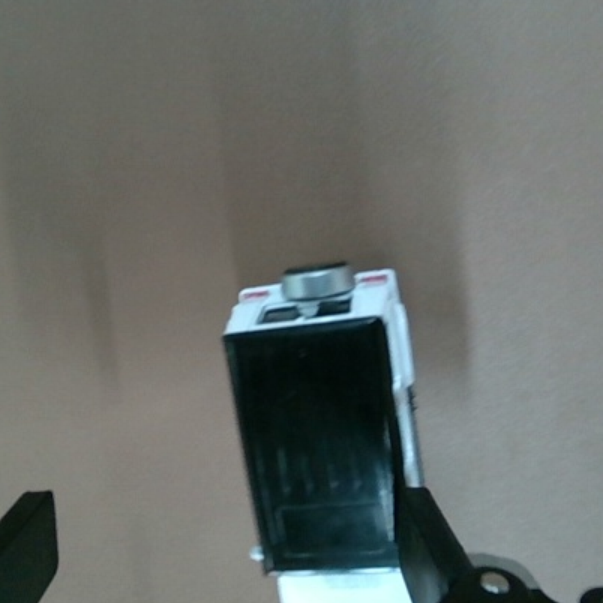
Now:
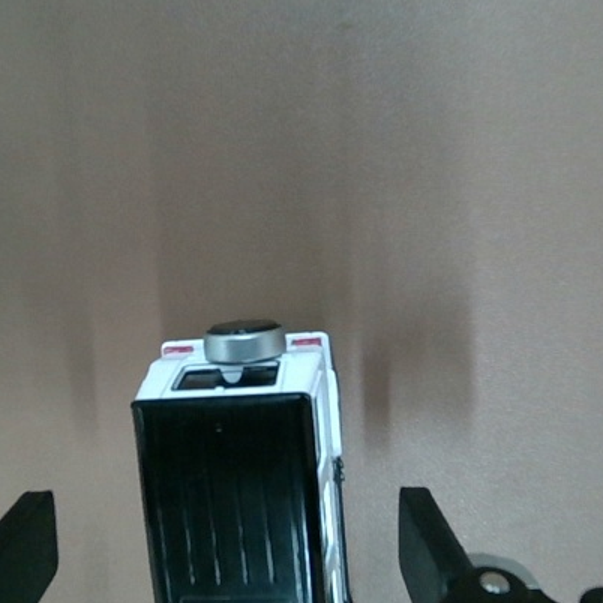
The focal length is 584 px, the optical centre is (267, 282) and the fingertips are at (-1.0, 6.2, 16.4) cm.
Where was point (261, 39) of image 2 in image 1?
[312, 1]
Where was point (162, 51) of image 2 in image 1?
[220, 21]
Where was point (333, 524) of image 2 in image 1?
[409, 442]
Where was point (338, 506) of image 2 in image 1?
[412, 428]
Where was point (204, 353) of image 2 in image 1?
[282, 293]
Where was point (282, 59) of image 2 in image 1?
[333, 17]
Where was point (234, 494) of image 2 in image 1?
[319, 413]
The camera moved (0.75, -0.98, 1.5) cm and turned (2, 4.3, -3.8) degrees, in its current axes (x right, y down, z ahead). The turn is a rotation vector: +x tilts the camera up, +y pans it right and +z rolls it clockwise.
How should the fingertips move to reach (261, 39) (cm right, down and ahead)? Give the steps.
In image 1: (312, 1)
Lens distortion: small
With the camera's turn undone = (312, 1) rotated by (-2, -4.3, 3.8) degrees = (285, 29)
Shift in x = 285 - 261 = 24 px
Pixels from centre = 285 - 267 = 18 px
Depth = (focal length * move right - pixels from centre * move ahead) / shift = (584 * 0.75 - 18 * 1.5) / 24 = (438 - 27) / 24 = 411 / 24 = 17.1 cm
Right of the camera = (x - centre x) * depth / focal length = (261 - 267) * 17.1 / 584 = -0.2 cm
Down from the camera = (y - centre y) * depth / focal length = (39 - 282) * 17.1 / 584 = -7.1 cm
From the fingertips = (right, down, depth) - fingertips = (-0.2, -7.1, 17.1) - (-1.0, 6.2, 16.4) = (0.8, -13.3, 0.7) cm
Between the fingers? no
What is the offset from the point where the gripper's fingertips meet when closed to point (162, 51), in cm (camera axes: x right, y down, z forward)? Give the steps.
In image 1: (220, 21)
Lens distortion: small
With the camera's turn undone = (220, 21) rotated by (-2, -4.3, 3.8) degrees = (193, 39)
Shift in x = 193 - 162 = 31 px
Pixels from centre = 193 - 267 = -74 px
Depth = (focal length * move right - pixels from centre * move ahead) / shift = (584 * 0.75 - (-74) * 1.5) / 31 = (438 - (-111)) / 31 = 549 / 31 = 17.7 cm
Right of the camera = (x - centre x) * depth / focal length = (162 - 267) * 17.7 / 584 = -3.2 cm
Down from the camera = (y - centre y) * depth / focal length = (51 - 282) * 17.7 / 584 = -7.0 cm
From the fingertips = (right, down, depth) - fingertips = (-3.2, -7.0, 17.7) - (-1.0, 6.2, 16.4) = (-2.2, -13.2, 1.3) cm
Between the fingers? no
